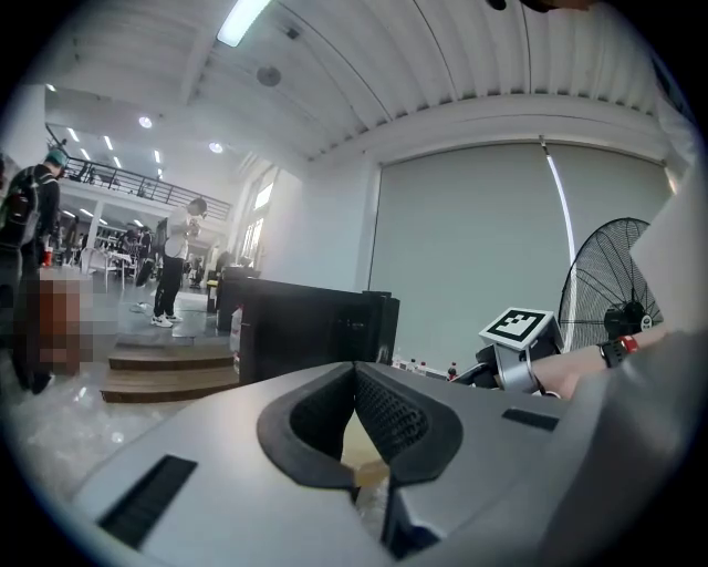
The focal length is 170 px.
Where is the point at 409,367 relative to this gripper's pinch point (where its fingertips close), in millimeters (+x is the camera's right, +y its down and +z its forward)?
(427, 618, 1093)

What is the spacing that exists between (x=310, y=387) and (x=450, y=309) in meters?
1.531

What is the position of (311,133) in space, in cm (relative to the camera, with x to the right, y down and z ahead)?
(-62.1, -214.2, 190.6)

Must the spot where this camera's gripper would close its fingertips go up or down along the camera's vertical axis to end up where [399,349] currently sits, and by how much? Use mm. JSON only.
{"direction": "down", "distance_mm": 604}

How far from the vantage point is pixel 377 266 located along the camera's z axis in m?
1.834

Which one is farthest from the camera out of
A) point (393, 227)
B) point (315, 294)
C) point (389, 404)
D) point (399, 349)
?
point (393, 227)

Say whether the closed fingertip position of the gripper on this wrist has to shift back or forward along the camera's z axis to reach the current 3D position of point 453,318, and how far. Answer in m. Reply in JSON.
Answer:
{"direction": "forward", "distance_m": 1.196}

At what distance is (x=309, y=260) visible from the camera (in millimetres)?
2244

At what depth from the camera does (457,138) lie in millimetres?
1383

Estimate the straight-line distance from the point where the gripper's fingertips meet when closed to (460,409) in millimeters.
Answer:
68

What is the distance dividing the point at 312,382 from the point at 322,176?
2.931 m

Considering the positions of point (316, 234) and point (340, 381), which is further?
point (316, 234)

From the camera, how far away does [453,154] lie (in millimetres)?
1469

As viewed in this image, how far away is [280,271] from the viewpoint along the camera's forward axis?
103.67 inches

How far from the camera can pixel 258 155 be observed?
1928 millimetres

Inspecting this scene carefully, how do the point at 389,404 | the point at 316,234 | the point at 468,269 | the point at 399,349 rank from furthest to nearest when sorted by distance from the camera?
the point at 316,234, the point at 399,349, the point at 468,269, the point at 389,404

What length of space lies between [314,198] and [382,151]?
1.198 m

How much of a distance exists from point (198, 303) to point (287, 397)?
3.542 meters

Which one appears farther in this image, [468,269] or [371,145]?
[371,145]

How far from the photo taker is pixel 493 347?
13.2 centimetres

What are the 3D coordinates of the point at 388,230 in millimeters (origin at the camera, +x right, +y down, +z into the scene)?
(385, -575, 1816)

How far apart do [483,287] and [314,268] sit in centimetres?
187.5

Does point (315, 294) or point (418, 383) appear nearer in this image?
point (418, 383)

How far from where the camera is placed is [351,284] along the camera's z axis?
178.4 centimetres

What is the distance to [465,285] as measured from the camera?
1285 mm

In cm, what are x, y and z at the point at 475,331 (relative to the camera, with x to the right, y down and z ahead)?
(99.3, 41.0, 117.8)

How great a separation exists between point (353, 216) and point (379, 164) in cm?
91.5
